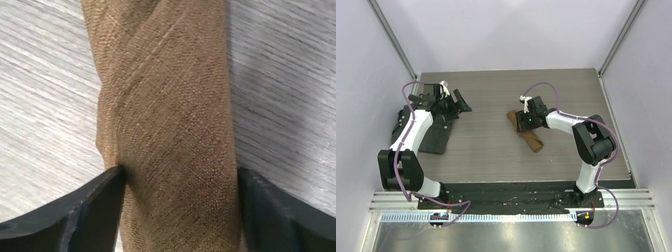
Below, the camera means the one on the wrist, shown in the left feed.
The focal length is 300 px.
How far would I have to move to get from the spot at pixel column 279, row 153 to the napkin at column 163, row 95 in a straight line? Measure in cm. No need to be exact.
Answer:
7cm.
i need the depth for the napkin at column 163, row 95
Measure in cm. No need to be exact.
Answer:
11cm.
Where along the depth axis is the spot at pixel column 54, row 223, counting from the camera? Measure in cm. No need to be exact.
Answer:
8cm.
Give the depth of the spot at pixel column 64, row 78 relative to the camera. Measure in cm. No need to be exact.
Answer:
16cm.
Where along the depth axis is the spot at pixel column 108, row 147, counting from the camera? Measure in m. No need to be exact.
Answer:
0.13m.
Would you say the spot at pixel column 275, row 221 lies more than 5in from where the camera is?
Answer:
No.
